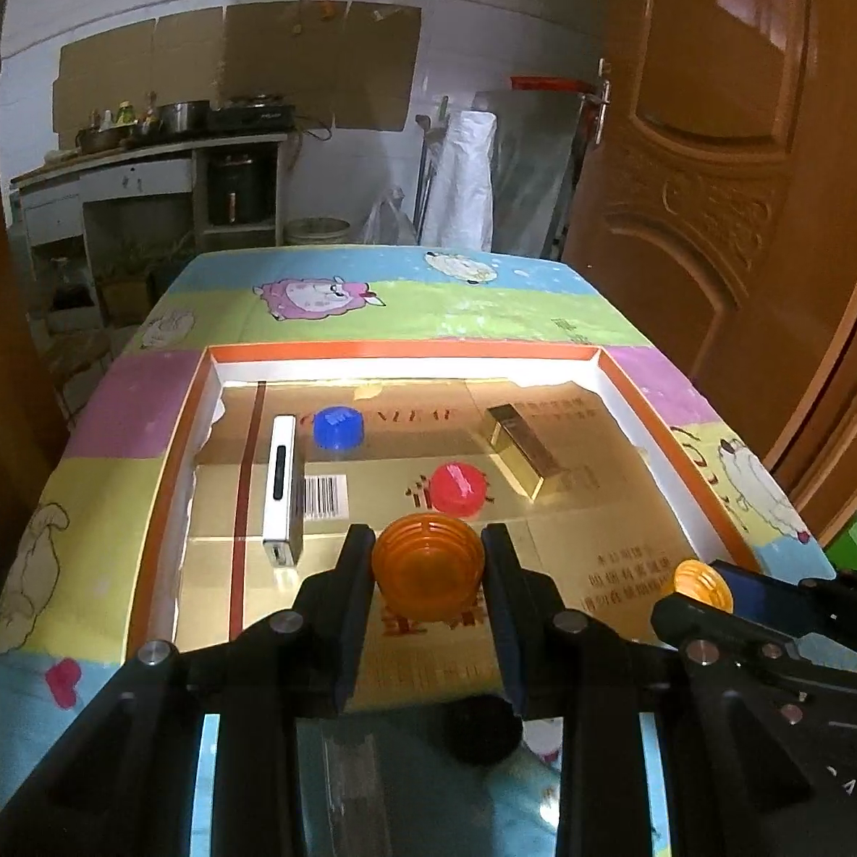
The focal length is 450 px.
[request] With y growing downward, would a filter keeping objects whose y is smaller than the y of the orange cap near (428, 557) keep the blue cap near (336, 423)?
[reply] yes
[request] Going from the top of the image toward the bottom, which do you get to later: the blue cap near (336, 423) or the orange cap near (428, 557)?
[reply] the orange cap
